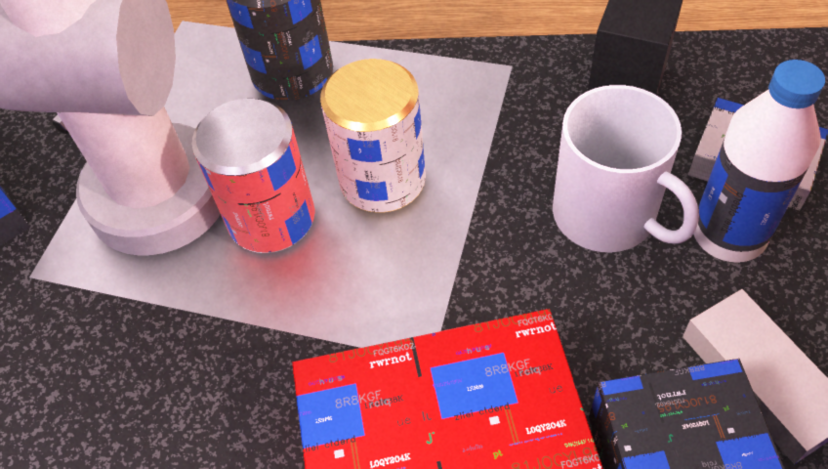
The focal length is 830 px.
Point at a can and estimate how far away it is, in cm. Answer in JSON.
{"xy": [255, 174], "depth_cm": 58.8}
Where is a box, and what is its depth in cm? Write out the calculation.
Pixel: (634, 43)
Endpoints: (595, 39), (669, 50)
Size in pixels = sqrt((669 - 595)^2 + (50 - 39)^2) = 75 px
True size ≈ 6.0 cm
Depth = focal length * true size / size in pixels = 830 * 6.0 / 75 = 66.4 cm
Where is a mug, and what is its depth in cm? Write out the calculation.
Pixel: (613, 194)
Endpoints: (608, 86), (630, 247)
Size in pixels = sqrt((630 - 608)^2 + (247 - 86)^2) = 162 px
True size ≈ 12.6 cm
Depth = focal length * true size / size in pixels = 830 * 12.6 / 162 = 64.6 cm
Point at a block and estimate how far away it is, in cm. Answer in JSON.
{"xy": [767, 370], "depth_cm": 56.3}
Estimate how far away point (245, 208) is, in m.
0.62
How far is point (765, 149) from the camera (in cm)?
54.2
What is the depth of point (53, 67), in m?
0.53
